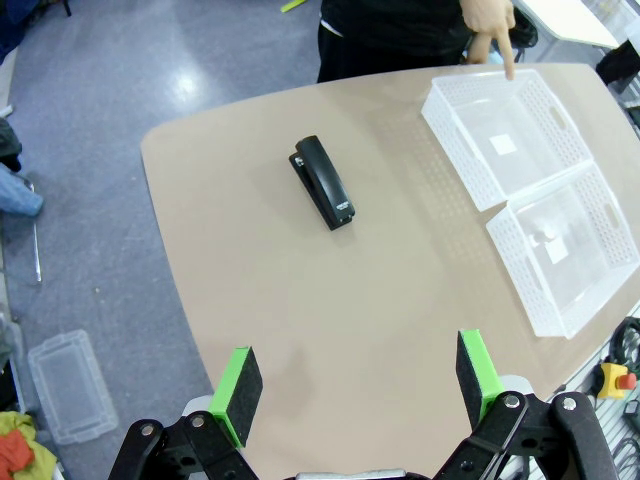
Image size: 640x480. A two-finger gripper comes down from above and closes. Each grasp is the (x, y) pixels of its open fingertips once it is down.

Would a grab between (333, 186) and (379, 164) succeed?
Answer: No

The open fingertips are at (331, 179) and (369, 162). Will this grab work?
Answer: No

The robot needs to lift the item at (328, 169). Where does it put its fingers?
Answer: [[296, 192], [344, 172]]

